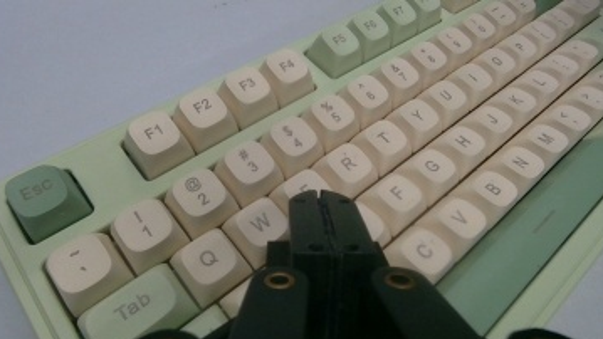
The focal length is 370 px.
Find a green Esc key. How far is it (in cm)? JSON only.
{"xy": [46, 198], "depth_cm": 10.5}
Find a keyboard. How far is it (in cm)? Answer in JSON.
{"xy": [447, 109], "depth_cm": 14.4}
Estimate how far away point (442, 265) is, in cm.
10.9
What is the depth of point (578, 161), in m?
0.135
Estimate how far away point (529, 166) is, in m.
0.131
